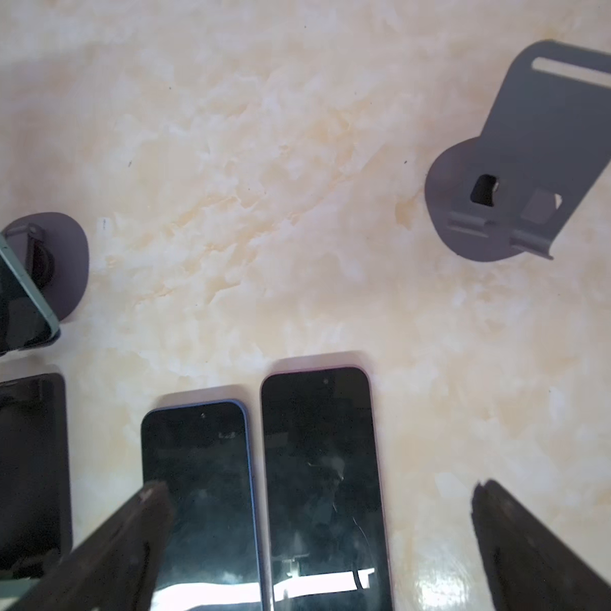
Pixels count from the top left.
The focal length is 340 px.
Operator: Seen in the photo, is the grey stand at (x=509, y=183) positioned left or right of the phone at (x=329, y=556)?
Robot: Right.
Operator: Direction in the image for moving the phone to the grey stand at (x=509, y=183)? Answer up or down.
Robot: Up.
